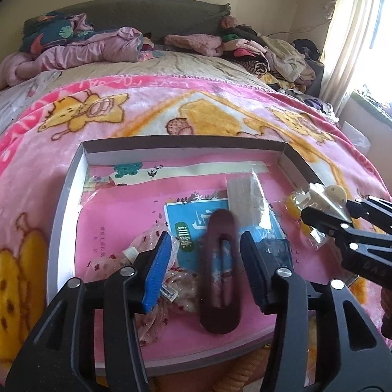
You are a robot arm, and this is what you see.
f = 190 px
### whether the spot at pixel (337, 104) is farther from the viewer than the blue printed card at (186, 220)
Yes.

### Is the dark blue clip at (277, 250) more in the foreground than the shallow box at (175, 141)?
Yes.

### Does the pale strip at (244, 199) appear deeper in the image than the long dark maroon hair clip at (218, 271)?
Yes.

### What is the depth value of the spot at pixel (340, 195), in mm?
149 mm.

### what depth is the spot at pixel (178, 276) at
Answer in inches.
4.9 in.

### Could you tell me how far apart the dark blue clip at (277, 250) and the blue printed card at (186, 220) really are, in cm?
9.2 cm.

